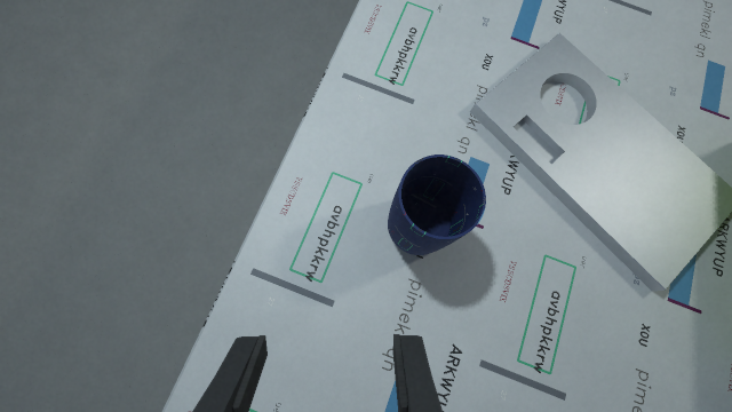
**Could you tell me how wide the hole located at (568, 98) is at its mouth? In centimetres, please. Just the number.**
4.5

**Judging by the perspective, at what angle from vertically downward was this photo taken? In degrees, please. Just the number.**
16

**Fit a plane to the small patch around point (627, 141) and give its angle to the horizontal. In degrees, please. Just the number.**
0

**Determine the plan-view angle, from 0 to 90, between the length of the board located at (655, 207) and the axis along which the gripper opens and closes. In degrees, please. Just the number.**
48

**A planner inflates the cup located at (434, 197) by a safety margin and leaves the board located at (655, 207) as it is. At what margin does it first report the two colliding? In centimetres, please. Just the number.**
7.2

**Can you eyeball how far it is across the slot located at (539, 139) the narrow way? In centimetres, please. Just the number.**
1.6

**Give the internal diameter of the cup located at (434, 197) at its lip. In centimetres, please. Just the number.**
4.6

